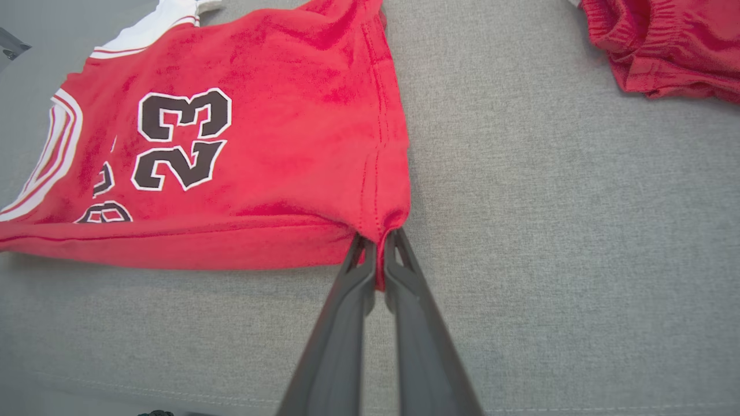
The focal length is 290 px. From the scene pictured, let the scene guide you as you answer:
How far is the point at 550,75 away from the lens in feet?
0.70

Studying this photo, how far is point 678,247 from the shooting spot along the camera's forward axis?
166 millimetres

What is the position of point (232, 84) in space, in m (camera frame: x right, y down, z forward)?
(-0.122, -0.109, 0.251)

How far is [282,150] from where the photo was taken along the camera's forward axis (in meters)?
0.22

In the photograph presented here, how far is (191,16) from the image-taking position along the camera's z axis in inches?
11.89

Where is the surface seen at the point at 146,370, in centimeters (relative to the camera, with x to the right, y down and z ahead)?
(-17.3, 12.7, 21.3)

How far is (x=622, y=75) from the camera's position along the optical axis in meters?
0.20

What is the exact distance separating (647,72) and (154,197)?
378 millimetres

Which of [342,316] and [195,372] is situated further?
[195,372]

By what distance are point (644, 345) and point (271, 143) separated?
28.2 centimetres

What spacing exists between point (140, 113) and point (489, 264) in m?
0.32

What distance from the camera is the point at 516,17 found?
0.24 metres

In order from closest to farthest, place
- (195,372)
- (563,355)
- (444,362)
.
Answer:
(444,362) < (563,355) < (195,372)

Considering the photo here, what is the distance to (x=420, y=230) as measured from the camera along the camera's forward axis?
0.20 m

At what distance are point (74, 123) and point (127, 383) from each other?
0.876ft

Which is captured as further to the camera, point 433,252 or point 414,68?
point 414,68

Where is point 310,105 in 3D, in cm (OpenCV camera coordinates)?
(-4.8, -8.3, 23.3)

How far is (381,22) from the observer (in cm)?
25.3

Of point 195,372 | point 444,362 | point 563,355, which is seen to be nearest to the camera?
point 444,362

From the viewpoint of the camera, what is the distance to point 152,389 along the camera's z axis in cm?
21.0

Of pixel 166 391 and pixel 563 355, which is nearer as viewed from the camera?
pixel 563 355

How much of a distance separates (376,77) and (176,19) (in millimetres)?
262

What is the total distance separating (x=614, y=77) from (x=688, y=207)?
0.10 m
